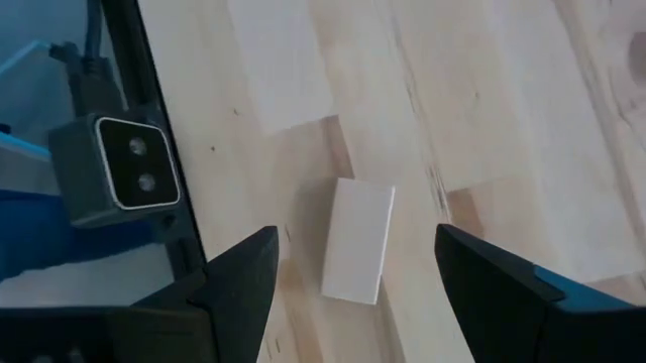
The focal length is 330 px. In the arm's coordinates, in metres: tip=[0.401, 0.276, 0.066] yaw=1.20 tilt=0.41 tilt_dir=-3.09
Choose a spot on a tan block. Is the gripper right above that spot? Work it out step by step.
Tan block: pixel (358, 241)
Going straight down, the gripper lands at: (368, 222)
Offset right in the picture ≈ -0.005 m
Offset up in the picture ≈ -0.009 m
Picture right, in the arm's axes = (cos(yaw), sin(yaw)) = (cos(1.20), sin(1.20)) = (0.362, 0.932)
Picture up, in the arm's axes = (-sin(yaw), cos(yaw)) = (-0.932, 0.362)
Move = offset right × picture right + offset up × picture up = -0.005 × (0.362, 0.932) + (-0.009) × (-0.932, 0.362) = (0.007, -0.008) m
Target = tip + move = (0.401, 0.276) + (0.007, -0.008) = (0.408, 0.268) m
Length of the move = √(0.007² + (-0.008)²) = 0.011 m
Lined up (within 0.02 m)? 0.011 < 0.02, so yes
